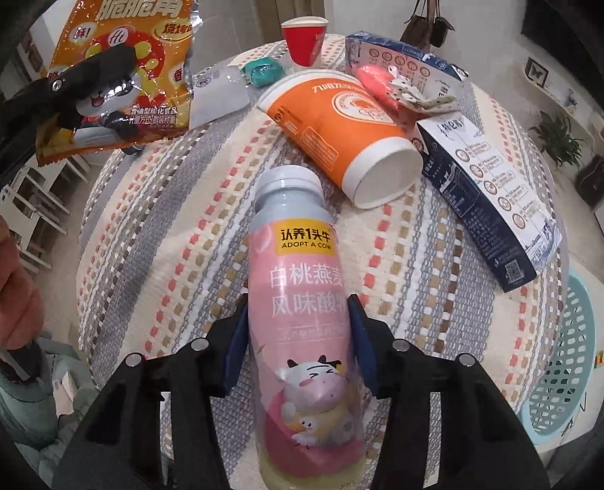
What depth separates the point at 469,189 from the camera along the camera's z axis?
0.119 m

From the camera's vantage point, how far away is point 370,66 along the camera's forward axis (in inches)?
6.37

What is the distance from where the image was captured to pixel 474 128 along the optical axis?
12.7 centimetres

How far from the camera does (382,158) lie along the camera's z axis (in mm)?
108

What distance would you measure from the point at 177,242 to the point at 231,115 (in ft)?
0.495

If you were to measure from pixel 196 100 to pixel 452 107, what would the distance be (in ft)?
0.751

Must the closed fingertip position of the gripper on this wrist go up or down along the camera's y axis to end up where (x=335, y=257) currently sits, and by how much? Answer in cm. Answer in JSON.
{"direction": "up", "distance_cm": 3.1}

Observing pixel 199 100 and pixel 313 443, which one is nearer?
pixel 313 443

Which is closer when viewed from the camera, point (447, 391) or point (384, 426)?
point (447, 391)

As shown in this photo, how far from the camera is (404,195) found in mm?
156

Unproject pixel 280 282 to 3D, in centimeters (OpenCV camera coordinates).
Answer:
(-0.9, 1.6, 9.7)

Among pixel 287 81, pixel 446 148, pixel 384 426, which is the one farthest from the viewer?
pixel 287 81

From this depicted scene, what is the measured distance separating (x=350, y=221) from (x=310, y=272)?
67mm

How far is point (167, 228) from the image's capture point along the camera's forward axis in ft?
0.548

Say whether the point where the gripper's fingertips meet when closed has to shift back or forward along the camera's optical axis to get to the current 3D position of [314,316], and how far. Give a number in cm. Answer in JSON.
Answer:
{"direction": "back", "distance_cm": 4.0}

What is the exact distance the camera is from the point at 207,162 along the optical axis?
0.190 m

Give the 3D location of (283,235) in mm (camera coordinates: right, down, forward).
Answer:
(-9, -5, 108)

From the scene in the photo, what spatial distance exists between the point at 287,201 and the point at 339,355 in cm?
7.8

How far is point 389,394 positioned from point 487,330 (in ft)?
0.351

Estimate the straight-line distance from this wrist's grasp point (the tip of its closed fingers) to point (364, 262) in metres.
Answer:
0.047

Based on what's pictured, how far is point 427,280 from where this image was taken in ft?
0.430

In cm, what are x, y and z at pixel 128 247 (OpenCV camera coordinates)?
(-15.6, 0.2, 16.6)

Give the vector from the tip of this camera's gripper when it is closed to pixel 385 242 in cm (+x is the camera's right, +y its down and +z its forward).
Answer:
(5.3, -3.9, 1.5)

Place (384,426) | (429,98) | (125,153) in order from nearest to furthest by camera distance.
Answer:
(384,426) → (429,98) → (125,153)

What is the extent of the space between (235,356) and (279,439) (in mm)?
38

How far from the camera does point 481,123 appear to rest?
179 mm

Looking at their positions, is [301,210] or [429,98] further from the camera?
[429,98]
